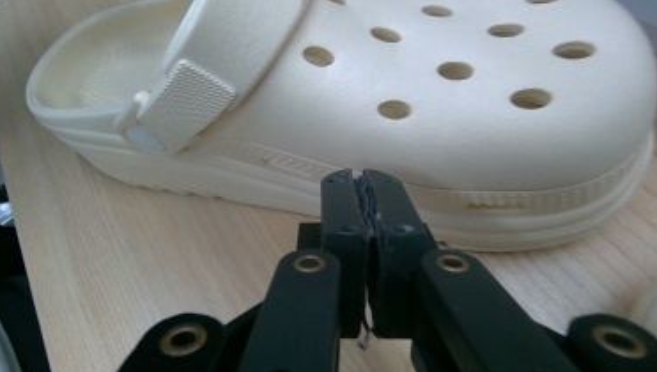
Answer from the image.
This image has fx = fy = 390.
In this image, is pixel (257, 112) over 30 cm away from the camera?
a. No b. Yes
a
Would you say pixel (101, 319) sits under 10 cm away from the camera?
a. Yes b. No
b
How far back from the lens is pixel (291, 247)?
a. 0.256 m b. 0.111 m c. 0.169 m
c
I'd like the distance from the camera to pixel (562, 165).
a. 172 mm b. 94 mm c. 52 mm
b
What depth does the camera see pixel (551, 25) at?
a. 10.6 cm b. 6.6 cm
a
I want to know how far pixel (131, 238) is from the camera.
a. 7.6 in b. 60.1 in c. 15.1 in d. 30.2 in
a
